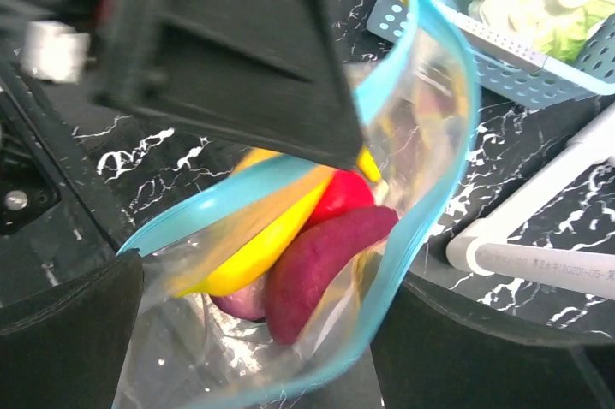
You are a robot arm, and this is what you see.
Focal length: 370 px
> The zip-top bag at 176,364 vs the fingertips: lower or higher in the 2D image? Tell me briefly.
The zip-top bag at 176,364 is lower in the 2D image.
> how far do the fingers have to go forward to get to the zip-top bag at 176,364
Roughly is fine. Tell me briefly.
0.04 m more.
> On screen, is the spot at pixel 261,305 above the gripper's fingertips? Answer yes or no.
No.
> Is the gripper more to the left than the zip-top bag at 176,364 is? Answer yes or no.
no
